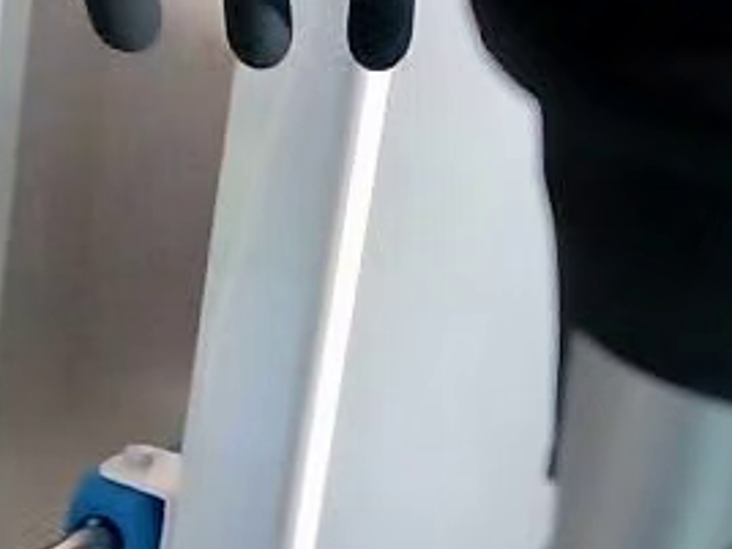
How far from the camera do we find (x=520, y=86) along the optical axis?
68 mm

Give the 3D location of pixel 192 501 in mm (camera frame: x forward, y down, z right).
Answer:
(307, 84, -64)

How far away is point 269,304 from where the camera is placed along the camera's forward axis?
281mm

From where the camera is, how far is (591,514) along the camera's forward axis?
0.08 m

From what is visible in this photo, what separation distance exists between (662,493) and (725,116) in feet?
0.11

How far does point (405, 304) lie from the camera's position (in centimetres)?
24.8

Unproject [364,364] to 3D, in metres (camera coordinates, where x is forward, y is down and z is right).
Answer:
(0.252, 0.027, 0.000)

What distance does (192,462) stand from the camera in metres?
0.31

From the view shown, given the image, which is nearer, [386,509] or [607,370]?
[607,370]

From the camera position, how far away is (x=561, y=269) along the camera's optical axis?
7.3 centimetres

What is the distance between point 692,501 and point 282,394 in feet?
0.70

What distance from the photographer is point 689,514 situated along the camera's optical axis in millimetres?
71

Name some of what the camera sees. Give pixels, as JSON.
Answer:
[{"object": "hospital bed", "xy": [277, 457]}, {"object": "blue collar", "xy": [124, 528]}]

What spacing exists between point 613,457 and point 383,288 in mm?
179

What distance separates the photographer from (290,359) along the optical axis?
0.27 m
